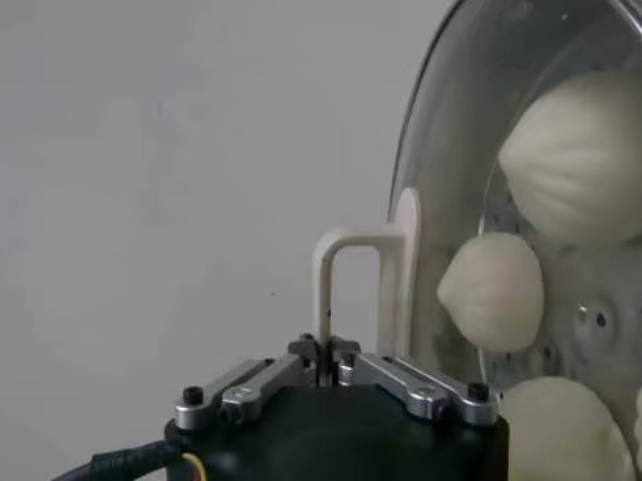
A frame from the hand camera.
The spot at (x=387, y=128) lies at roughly 0.519m from the camera.
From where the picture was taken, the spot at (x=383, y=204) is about 0.535m away.
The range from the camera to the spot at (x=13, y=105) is 0.492m.
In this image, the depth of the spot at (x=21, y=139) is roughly 0.499m.
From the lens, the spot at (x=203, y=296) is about 0.541m away.
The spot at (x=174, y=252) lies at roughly 0.530m from the camera.
